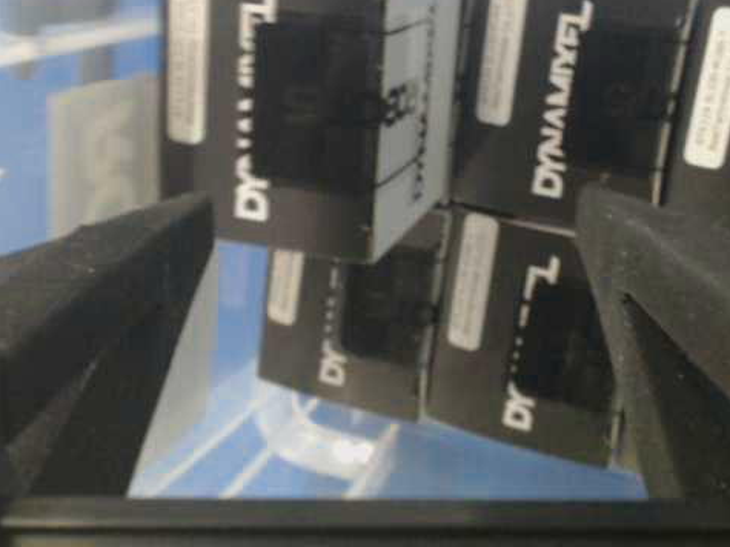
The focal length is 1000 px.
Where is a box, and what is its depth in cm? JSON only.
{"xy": [309, 63], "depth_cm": 18.7}
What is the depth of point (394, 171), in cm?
19.7
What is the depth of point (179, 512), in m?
0.075
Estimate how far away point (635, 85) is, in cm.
21.9
